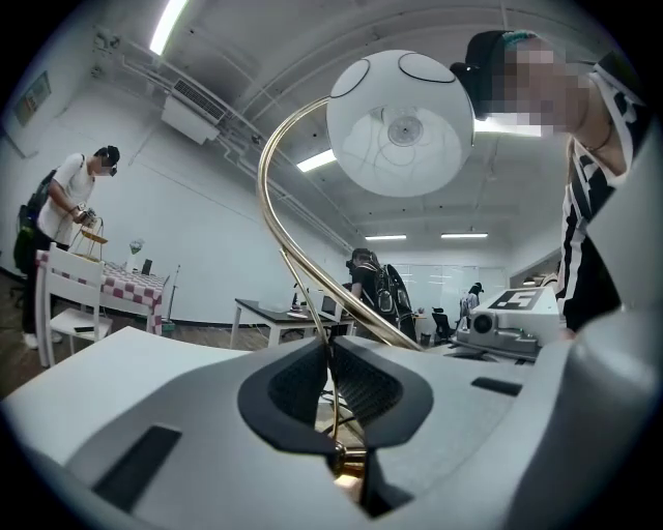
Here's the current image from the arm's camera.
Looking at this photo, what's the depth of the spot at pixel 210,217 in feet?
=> 7.5 feet
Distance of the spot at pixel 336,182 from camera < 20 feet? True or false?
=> true
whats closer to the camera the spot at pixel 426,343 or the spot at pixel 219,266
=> the spot at pixel 219,266
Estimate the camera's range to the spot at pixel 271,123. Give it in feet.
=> 7.0 feet
